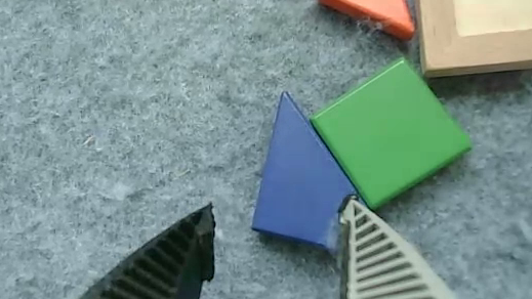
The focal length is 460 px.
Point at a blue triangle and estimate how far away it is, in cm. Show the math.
Location: (296, 184)
Endpoints: (265, 162), (349, 181)
Span in the image = √((349 − 265)² + (181 − 162)²) = 86 px
Physical span ≈ 2.7 cm
Depth = focal length × physical span / span in the image = 460 × 2.7 / 86 = 14.4 cm
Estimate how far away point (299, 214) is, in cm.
14.3
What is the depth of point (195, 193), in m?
0.162
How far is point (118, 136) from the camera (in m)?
0.173
